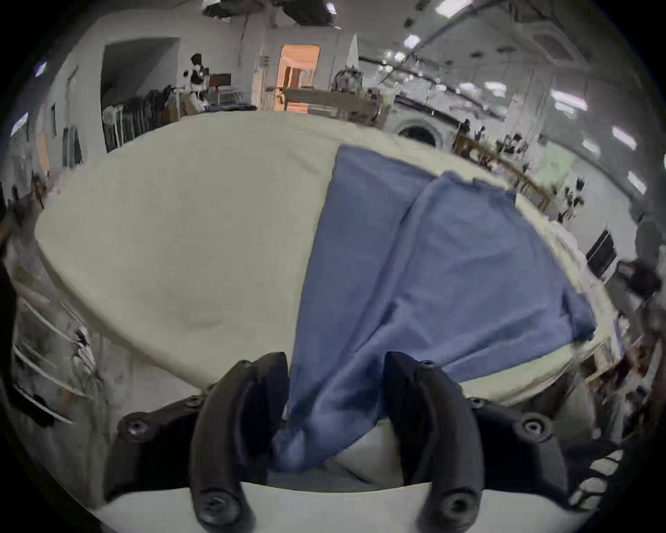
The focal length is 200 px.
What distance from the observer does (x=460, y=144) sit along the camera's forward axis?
4.211 ft

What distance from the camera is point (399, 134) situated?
4.274 feet

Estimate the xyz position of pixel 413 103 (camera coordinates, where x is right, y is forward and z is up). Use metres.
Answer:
(0.611, 1.078, 1.238)

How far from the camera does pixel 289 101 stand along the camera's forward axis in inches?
51.53

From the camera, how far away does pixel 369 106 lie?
123.2 cm

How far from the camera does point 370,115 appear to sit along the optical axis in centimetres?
134.2

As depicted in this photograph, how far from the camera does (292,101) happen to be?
1288mm

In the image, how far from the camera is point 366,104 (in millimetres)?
1213

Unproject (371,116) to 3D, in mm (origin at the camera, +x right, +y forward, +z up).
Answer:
(330, 1362, 1304)

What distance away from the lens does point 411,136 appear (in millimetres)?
1306

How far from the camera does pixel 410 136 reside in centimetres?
131.1
